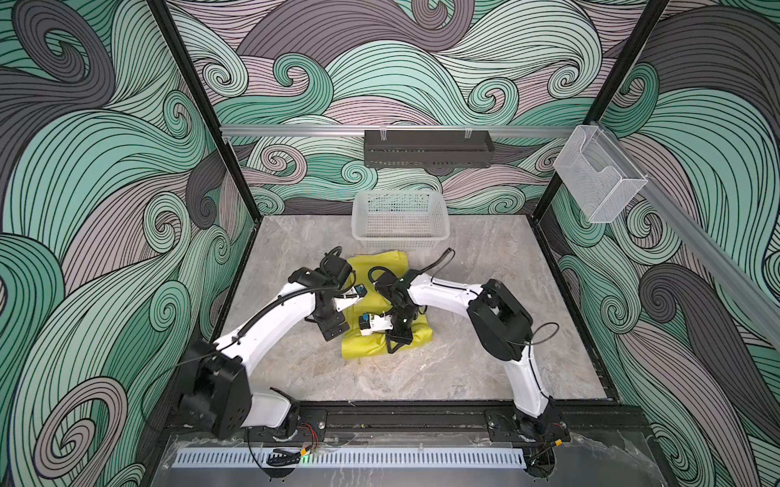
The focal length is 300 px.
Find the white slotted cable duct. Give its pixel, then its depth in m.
(183, 457), 0.710 m
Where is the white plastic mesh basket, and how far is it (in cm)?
(416, 218), 121.5 cm
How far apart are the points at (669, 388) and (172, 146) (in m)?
1.388
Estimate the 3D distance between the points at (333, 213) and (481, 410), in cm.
88.0
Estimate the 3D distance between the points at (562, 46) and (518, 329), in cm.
76.5
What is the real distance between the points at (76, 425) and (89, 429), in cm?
3.0
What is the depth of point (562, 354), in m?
0.871
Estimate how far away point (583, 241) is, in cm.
100.6
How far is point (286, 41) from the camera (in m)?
0.794
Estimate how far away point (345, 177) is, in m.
1.145
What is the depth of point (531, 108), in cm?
93.4
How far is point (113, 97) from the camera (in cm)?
61.6
